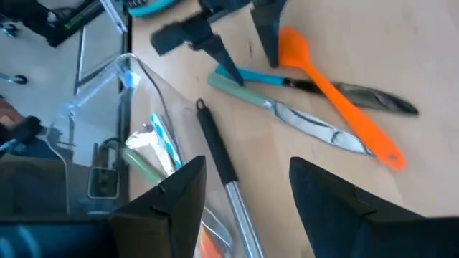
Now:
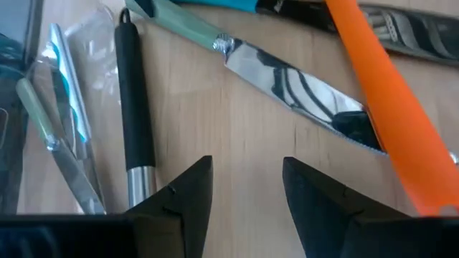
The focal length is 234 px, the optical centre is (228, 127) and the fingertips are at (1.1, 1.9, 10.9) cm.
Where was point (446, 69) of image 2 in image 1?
[390, 113]
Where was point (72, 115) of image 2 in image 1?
[173, 163]
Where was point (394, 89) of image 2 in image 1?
[364, 122]
